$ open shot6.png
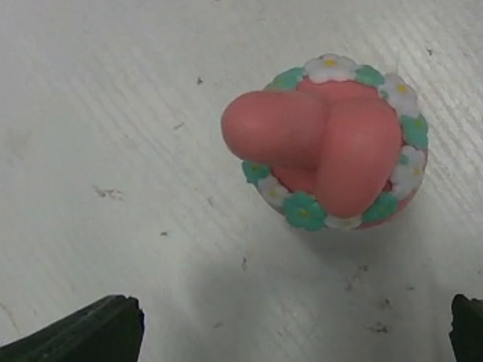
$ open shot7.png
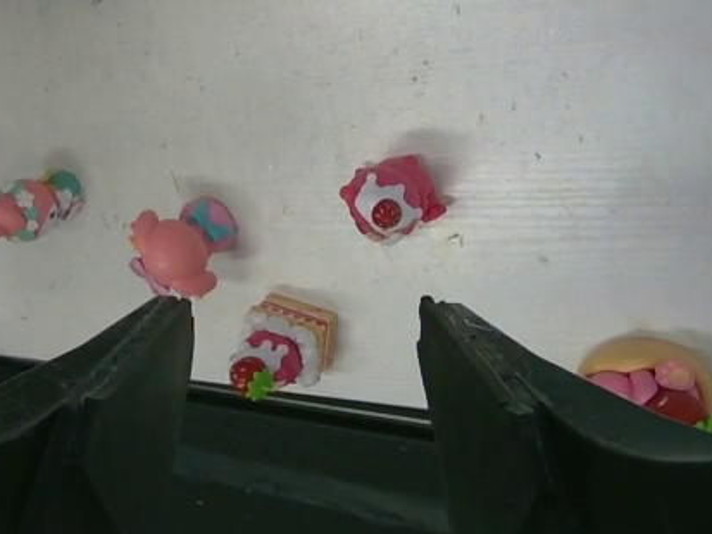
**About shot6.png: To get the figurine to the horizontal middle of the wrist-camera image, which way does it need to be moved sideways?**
left

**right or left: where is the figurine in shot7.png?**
left

